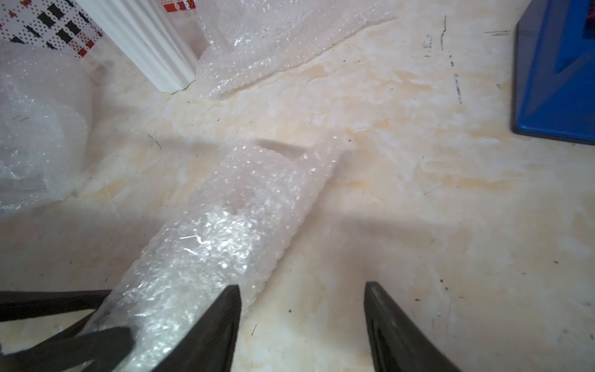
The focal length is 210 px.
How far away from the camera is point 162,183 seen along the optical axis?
264 mm

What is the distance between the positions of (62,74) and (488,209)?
0.60 m

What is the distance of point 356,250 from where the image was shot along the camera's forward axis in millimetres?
179

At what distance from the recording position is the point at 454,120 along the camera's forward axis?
210 mm

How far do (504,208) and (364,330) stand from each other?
0.475 feet

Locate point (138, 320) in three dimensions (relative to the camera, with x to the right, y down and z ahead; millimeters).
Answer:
(-102, 81, 131)

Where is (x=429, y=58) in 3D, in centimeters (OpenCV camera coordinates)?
(15.8, -14.2, 25.4)

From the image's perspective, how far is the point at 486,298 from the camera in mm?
147

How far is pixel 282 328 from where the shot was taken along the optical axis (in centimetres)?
16.7

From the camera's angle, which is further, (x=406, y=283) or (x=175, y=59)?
(x=175, y=59)

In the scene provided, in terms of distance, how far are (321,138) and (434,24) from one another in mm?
220

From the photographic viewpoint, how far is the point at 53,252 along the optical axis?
256 mm

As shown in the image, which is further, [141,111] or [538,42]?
[141,111]

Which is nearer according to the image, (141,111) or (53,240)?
(53,240)

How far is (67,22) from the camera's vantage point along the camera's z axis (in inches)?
19.87

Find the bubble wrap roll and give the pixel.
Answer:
(232, 210)

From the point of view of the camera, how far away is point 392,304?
7.9 cm
